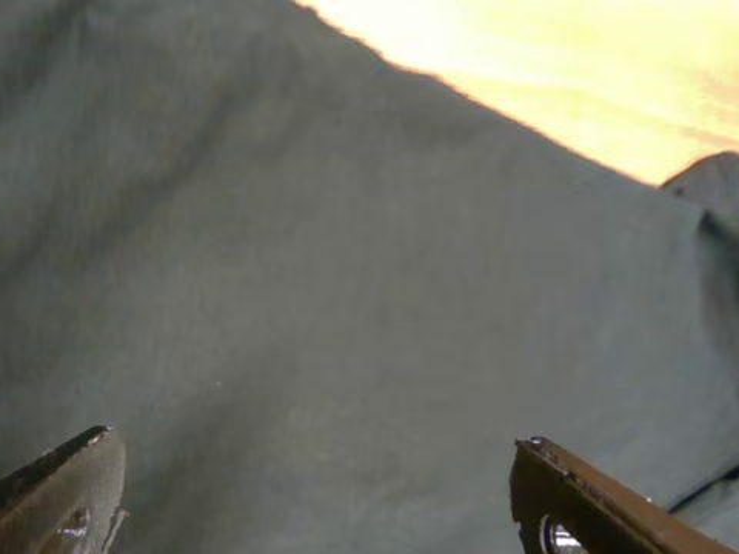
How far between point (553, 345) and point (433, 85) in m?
0.16

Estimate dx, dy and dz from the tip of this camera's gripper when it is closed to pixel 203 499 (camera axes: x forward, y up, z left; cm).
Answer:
(9.2, -5.2, 5.4)

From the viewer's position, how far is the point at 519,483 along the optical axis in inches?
3.74

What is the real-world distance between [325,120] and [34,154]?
0.13 metres

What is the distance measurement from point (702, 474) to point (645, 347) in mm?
99

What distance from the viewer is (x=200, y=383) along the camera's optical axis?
0.629 feet

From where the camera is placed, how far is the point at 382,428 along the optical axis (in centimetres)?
23.2

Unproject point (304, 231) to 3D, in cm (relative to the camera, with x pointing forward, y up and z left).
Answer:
(22.6, 2.1, 3.0)

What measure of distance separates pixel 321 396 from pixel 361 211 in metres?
0.09

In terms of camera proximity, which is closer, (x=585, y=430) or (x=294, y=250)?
(x=294, y=250)

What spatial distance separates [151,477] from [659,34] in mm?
470

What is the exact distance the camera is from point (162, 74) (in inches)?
7.95

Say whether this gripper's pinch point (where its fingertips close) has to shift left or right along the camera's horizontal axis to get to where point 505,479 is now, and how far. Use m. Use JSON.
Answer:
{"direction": "right", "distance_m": 0.080}

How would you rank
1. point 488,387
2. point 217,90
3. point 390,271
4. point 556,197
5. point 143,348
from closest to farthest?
point 143,348, point 217,90, point 390,271, point 488,387, point 556,197

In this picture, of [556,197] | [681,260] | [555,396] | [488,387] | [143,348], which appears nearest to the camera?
[143,348]

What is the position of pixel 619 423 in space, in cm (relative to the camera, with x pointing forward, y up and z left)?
(32.0, -9.0, -15.2)

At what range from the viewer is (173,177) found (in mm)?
198

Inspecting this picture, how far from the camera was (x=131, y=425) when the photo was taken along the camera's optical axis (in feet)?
0.58

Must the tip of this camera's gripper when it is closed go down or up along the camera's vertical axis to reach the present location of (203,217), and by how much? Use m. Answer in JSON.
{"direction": "up", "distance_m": 0.058}

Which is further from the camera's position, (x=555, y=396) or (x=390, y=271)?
(x=555, y=396)

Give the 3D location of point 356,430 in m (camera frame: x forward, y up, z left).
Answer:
(0.225, -0.069, 0.006)

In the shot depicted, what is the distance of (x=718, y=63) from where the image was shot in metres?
0.46

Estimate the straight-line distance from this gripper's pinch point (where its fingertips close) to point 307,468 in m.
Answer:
0.13

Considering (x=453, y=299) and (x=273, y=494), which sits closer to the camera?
(x=273, y=494)

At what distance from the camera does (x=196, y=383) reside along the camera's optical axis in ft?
0.63

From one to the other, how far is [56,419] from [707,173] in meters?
0.48

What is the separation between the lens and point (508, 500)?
0.871 feet
